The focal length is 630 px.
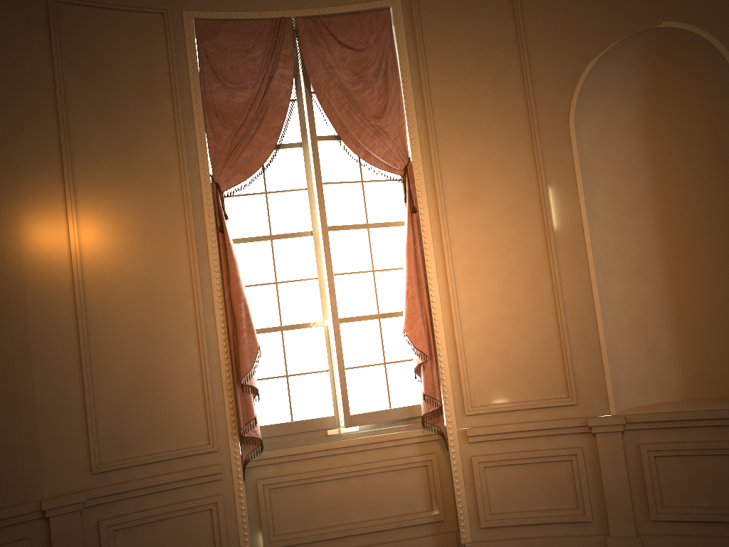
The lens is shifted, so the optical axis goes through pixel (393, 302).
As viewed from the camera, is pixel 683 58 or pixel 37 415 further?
pixel 683 58

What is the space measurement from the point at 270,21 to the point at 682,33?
258cm

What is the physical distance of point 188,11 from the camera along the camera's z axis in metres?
4.07

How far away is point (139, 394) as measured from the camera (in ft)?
12.2

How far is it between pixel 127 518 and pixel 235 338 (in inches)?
46.4

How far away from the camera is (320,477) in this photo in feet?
13.7

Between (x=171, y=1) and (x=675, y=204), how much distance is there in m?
3.50

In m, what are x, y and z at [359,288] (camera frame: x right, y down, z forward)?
(-0.23, -0.10, 4.25)

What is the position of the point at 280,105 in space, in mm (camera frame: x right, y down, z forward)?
(-742, -1299, 4153)

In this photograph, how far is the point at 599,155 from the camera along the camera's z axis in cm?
413

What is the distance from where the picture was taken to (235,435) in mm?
3901

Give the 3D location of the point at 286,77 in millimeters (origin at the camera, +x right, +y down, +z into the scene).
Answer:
(-709, -1491, 4178)

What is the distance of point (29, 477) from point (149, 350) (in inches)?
35.6

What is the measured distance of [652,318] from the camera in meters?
4.11

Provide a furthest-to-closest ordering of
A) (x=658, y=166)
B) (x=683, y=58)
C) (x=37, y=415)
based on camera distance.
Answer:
(x=658, y=166)
(x=683, y=58)
(x=37, y=415)

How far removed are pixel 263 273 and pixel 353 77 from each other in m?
1.44

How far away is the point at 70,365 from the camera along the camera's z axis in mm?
3562

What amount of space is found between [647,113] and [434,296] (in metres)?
1.85

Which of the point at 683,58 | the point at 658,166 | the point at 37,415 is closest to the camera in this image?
the point at 37,415

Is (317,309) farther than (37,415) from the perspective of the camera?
Yes

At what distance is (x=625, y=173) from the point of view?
4.17 metres

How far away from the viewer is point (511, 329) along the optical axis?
402 centimetres

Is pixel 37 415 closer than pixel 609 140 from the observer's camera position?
Yes
